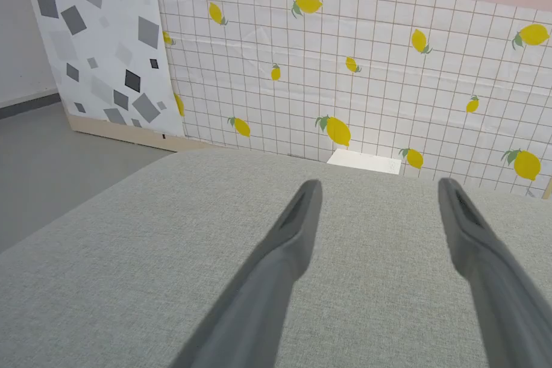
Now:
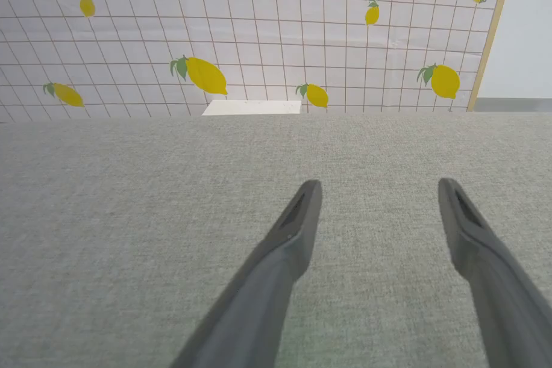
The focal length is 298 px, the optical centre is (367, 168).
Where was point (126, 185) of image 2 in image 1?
[348, 203]
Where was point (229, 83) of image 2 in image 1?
[352, 138]
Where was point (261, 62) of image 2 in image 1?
[379, 128]
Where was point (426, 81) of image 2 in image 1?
[509, 161]
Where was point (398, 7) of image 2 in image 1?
[494, 102]
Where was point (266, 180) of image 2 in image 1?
[415, 215]
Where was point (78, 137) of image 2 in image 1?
[311, 172]
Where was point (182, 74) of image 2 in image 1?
[322, 127]
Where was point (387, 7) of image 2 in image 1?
[485, 101]
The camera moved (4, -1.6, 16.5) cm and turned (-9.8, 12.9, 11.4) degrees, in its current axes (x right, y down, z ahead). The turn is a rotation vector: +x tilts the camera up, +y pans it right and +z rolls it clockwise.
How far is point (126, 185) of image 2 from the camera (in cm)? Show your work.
In image 1: (348, 203)
Lens distortion: small
With the camera's turn undone = (348, 203) rotated by (9.8, -12.9, -11.4) degrees = (282, 162)
Disparity in x = 282 − 126 = 156 px
Pixels from centre = 282 − 367 = -85 px
Depth = (focal length × move right − pixels from centre × move ahead) / disparity = (298 × 4 − (-85) × 16.5) / 156 = (1192 − (-1402.5)) / 156 = 2594.5 / 156 = 16.6 cm
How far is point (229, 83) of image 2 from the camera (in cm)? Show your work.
In image 1: (352, 138)
Lens distortion: small
With the camera's turn undone = (352, 138) rotated by (9.8, -12.9, -11.4) degrees = (270, 94)
Disparity in x = 270 − 229 = 41 px
Pixels from centre = 270 − 367 = -97 px
Depth = (focal length × move right − pixels from centre × move ahead) / disparity = (298 × 4 − (-97) × 16.5) / 41 = (1192 − (-1600.5)) / 41 = 2792.5 / 41 = 68.1 cm
